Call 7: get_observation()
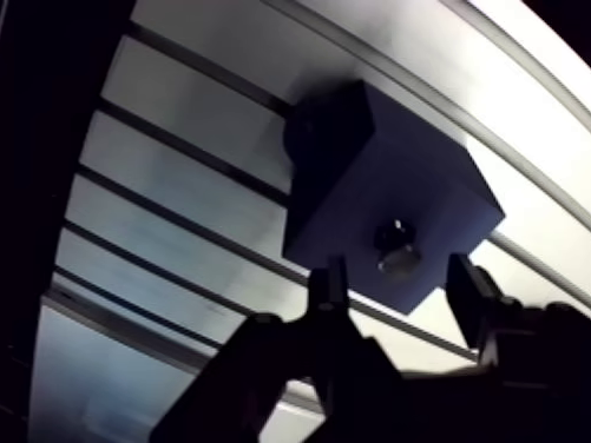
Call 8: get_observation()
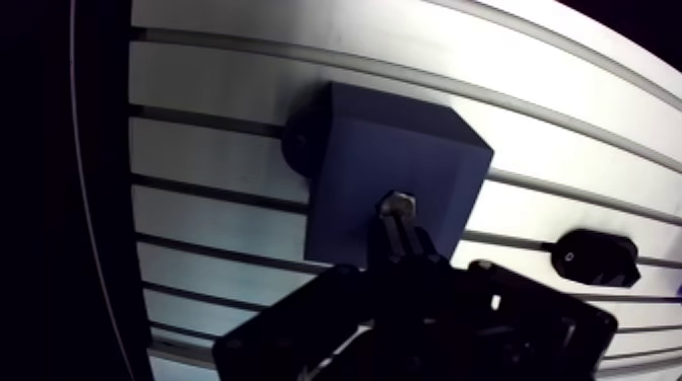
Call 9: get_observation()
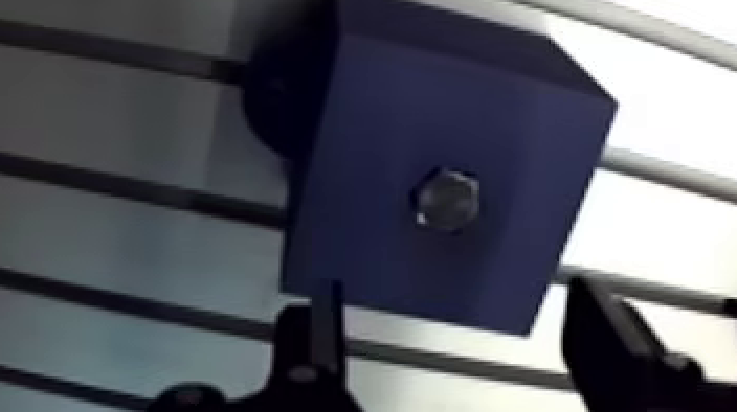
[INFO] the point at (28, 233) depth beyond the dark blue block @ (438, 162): 3.2 inches
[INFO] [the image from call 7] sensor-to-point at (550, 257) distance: 11.3 inches
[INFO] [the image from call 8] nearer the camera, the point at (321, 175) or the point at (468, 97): the point at (321, 175)
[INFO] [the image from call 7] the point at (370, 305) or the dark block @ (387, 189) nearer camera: the dark block @ (387, 189)
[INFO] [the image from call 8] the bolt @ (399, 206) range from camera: 6.8 inches
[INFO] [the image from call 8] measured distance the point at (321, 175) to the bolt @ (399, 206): 1.5 inches
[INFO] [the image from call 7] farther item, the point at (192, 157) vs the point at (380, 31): the point at (192, 157)
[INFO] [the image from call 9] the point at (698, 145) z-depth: 11.2 inches
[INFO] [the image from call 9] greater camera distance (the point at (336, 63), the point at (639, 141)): the point at (639, 141)
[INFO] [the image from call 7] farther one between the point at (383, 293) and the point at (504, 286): the point at (504, 286)
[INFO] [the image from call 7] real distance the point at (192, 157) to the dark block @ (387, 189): 5.0 inches
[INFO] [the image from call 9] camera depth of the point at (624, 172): 11.5 inches
